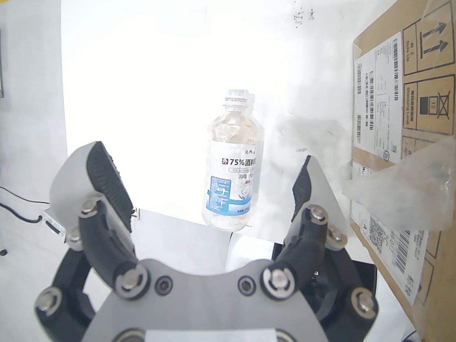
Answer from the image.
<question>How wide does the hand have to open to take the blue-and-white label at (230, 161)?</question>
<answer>2.2 inches</answer>
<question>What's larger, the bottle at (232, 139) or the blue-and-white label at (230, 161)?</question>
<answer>the bottle</answer>
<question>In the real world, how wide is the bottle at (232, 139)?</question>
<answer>2.3 inches</answer>
